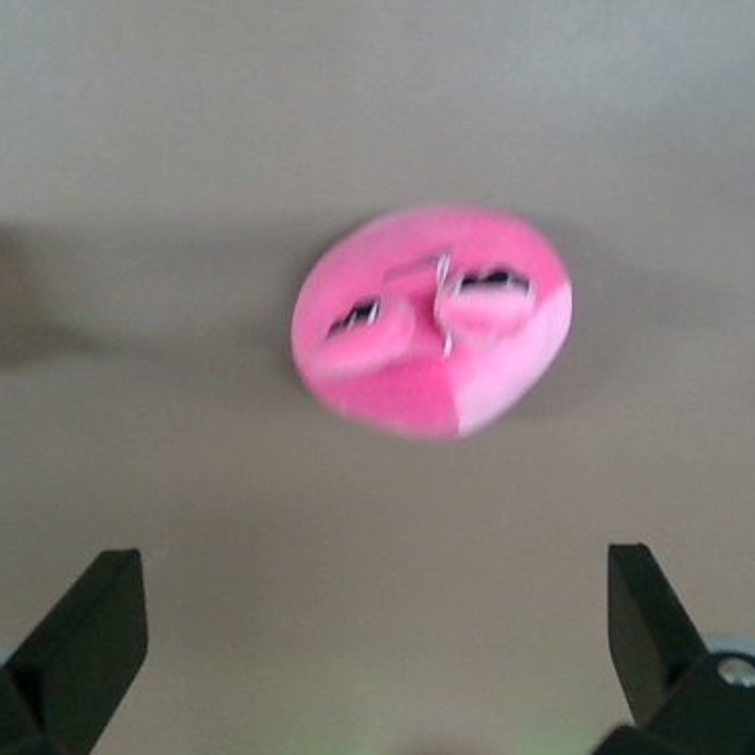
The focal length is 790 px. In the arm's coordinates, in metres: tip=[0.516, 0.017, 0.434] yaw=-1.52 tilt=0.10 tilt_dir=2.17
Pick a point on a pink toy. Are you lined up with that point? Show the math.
Pink toy: at (432, 316)
Going straight down, the gripper lands at: (444, 305)
Error right in the picture: about -0.008 m
Error up in the picture: about -0.011 m
Picture right, in the arm's axes = (cos(yaw), sin(yaw)) = (cos(-1.52), sin(-1.52)) = (0.051, -0.999)
Picture up, in the arm's axes = (-sin(yaw), cos(yaw)) = (0.999, 0.051)
Move = error right * picture right + error up * picture up = -0.008 * (0.051, -0.999) + (-0.011) * (0.999, 0.051) = (-0.011, 0.007) m
Target = tip + move = (0.516, 0.017) + (-0.011, 0.007) = (0.505, 0.024) m
Length of the move = sqrt((-0.011)^2 + 0.007^2) = 0.013 m
Lined up (within 0.02 m)? 0.013 < 0.02, so yes
